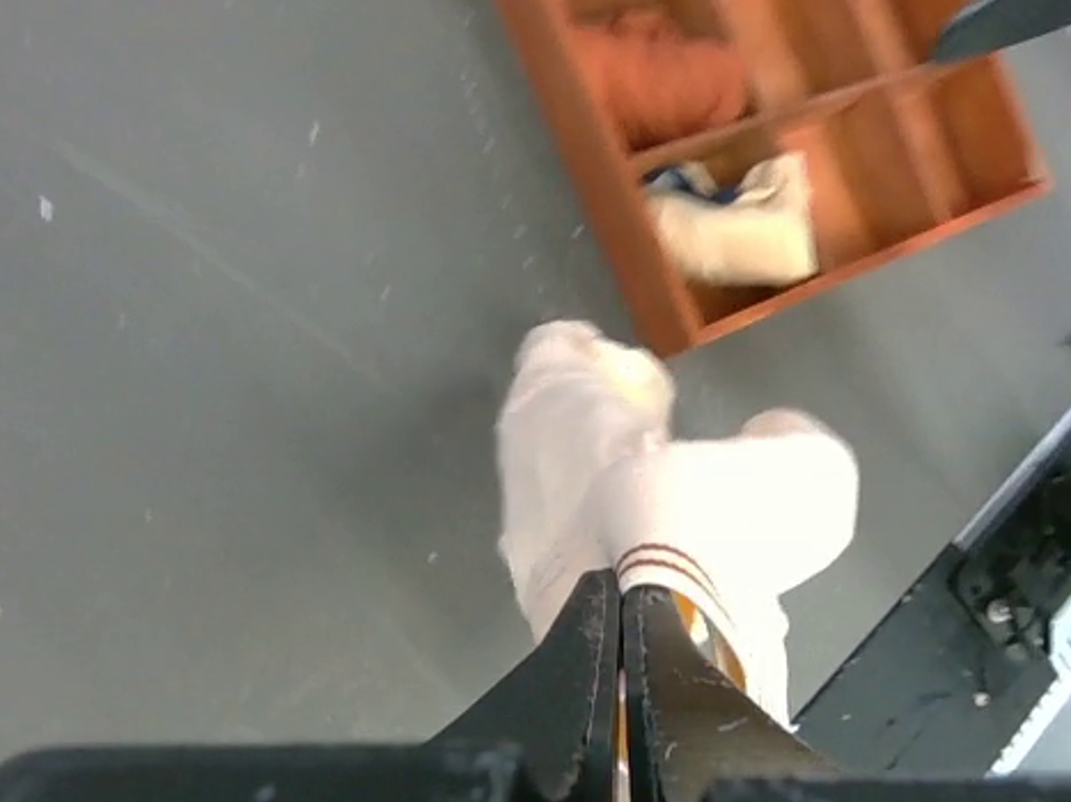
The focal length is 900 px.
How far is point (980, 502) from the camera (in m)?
0.542
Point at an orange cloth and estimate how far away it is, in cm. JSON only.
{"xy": [668, 85], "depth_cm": 42.2}
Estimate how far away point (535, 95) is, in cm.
44.4
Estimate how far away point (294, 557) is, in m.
0.386
